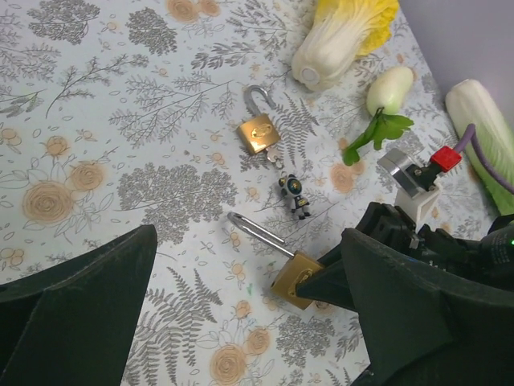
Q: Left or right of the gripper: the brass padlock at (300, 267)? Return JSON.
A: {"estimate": "right"}
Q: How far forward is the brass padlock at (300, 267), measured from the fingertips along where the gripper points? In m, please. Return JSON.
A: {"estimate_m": 0.072}
